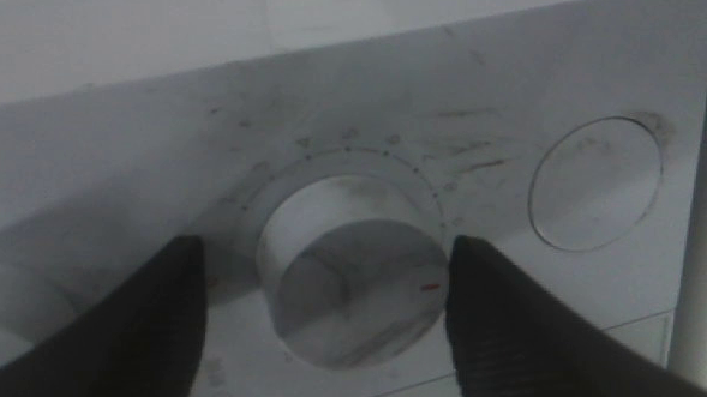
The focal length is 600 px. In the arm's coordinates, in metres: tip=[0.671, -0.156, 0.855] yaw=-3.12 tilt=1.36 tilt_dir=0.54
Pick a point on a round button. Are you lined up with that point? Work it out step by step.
Round button: at (595, 182)
Spot straight below the gripper: (323, 282)
Gap right in the image ≈ -0.011 m (as if seen from straight overhead; perspective puts the point's pixel right of the landing spot)
Gap up in the image ≈ -0.004 m
Image right, in the arm's axes = (cos(yaw), sin(yaw)) = (cos(-3.12), sin(-3.12)) = (-1.000, -0.022)
Image up, in the arm's axes = (-sin(yaw), cos(yaw)) = (0.022, -1.000)
Move = gap right · image right + gap up · image up = -0.011 · (-1.000, -0.022) + (-0.004) · (0.022, -1.000) = (0.011, 0.004) m
Target = tip + move = (0.671, -0.156) + (0.011, 0.004) = (0.682, -0.152) m
Length of the move = √(0.011² + 0.004²) = 0.012 m
Lined up (within 0.02 m)? 0.012 < 0.02, so yes
